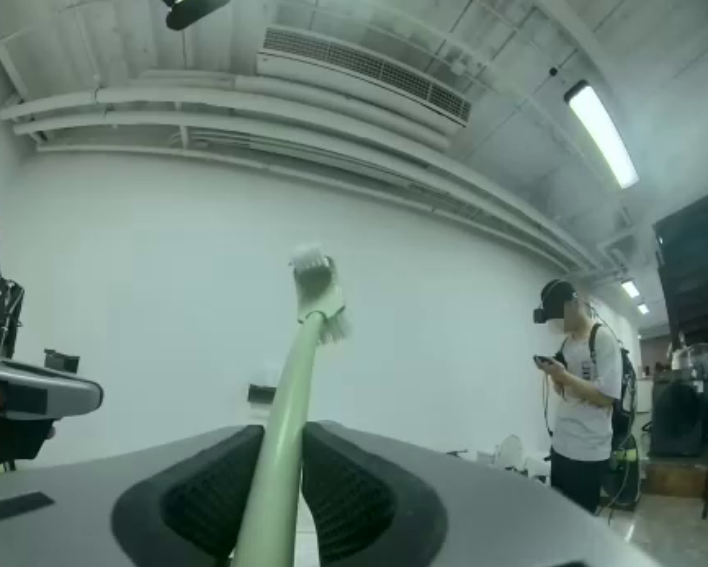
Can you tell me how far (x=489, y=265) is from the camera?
2.35m

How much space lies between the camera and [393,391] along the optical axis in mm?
1522

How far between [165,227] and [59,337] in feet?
3.05

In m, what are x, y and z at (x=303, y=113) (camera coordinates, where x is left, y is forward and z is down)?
(0.239, 1.250, -0.972)

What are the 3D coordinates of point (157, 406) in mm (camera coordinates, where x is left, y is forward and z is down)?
(966, 900, 631)

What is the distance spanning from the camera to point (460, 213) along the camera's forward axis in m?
2.20

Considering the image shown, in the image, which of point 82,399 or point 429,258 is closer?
point 82,399

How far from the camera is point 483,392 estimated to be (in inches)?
72.95

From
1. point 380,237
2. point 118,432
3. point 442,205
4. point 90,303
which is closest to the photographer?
point 118,432

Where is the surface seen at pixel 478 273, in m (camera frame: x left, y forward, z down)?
(-1.121, 2.228, -0.096)

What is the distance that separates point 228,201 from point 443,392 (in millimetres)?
1981

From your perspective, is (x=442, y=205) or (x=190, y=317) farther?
(x=442, y=205)

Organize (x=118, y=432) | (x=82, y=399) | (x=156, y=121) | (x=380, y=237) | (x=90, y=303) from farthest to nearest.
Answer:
(x=380, y=237)
(x=156, y=121)
(x=90, y=303)
(x=118, y=432)
(x=82, y=399)

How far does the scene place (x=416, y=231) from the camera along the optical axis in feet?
6.70

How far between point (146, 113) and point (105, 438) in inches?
76.08

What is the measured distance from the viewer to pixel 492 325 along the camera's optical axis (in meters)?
2.12

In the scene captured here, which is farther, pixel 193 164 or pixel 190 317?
pixel 193 164

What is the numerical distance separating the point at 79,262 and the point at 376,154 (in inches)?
79.42

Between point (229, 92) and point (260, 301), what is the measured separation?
4.011 feet

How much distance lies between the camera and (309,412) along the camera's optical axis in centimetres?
125.6

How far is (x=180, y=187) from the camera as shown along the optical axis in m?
1.32

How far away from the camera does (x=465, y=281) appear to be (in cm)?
211.7

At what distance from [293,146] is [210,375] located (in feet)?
5.11
